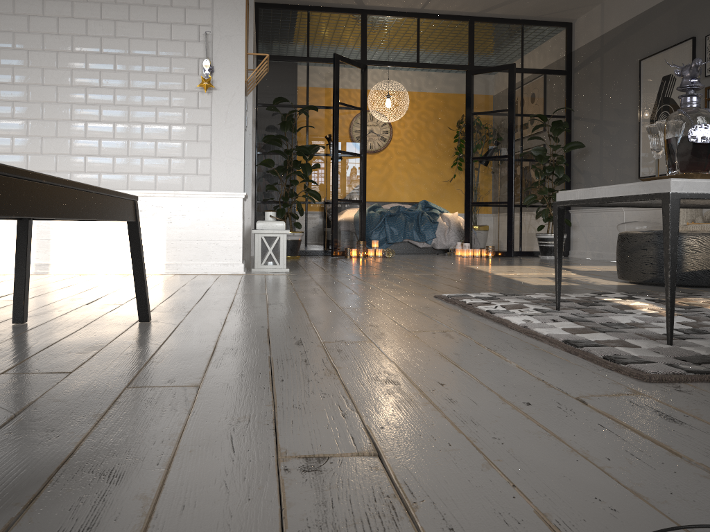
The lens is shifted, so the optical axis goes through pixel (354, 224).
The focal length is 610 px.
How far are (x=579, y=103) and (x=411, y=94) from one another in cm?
327

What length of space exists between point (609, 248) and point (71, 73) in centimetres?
571

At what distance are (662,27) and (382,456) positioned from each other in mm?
6365

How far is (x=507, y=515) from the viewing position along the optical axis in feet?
2.49

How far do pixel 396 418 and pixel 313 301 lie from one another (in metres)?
1.79

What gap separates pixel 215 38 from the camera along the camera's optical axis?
443cm

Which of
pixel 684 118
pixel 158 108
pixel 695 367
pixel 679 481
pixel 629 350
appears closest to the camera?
pixel 679 481

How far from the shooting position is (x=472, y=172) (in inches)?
299

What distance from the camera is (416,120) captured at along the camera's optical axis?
10272 mm

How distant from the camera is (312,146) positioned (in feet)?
22.5

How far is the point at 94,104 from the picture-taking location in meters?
4.31

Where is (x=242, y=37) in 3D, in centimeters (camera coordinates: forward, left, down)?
(446, 82, -136)

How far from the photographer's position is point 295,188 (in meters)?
7.32

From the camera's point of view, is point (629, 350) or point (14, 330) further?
point (14, 330)

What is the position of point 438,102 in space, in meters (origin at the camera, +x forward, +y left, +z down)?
(10.33, -1.41, -2.04)

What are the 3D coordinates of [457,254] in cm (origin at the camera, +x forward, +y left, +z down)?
(745, -125, 37)

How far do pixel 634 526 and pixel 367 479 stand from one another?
342 mm

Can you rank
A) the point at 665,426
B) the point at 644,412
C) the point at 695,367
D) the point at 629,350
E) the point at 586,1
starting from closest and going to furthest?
the point at 665,426, the point at 644,412, the point at 695,367, the point at 629,350, the point at 586,1

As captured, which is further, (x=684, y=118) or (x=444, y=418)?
(x=684, y=118)

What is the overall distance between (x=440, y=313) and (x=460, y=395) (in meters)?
1.22

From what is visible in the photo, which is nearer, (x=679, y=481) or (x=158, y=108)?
(x=679, y=481)

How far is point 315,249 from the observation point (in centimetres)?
735

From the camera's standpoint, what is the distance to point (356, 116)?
7.28 m
